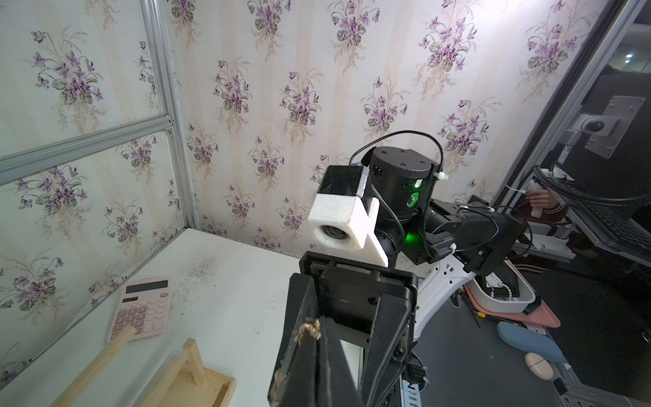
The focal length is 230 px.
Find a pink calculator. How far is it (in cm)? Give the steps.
Position in the image: (143, 306)
Edges: (136, 339), (143, 279)
Size in the image = √((143 - 136)² + (339 - 279)²) = 60 px
Real size ≈ 14.8 cm
Depth = focal length × real size / size in the image = 230 × 14.8 / 60 = 56.7 cm
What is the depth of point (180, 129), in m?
0.762
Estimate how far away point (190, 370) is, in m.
0.505
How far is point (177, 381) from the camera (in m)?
0.496
